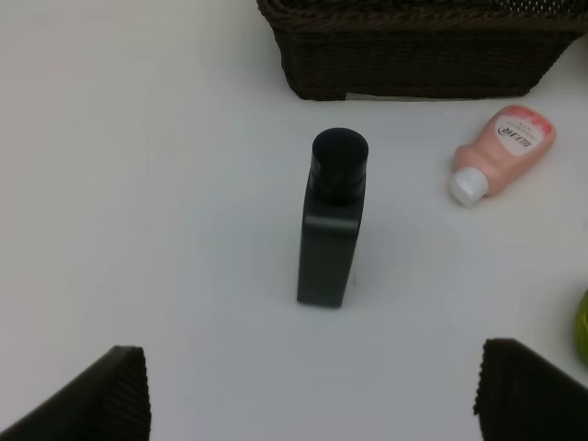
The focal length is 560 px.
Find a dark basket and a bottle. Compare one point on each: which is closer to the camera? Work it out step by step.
Dark basket: at (413, 50), depth ≈ 47.7 cm
Bottle: at (329, 225), depth ≈ 31.7 cm
Comparison: 31.7 < 47.7
Closer: bottle
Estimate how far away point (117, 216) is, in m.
0.442
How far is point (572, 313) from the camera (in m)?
0.411
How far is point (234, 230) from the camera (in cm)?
44.0
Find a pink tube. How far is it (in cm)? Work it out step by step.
Location: (504, 150)
Edge pixels: (479, 135), (518, 178)
Span in pixels = √((518 - 479)² + (178 - 135)²) = 58 px
True span ≈ 4.8 cm
Depth = focal length · true span / span in pixels = 560 · 4.8 / 58 = 46.3 cm
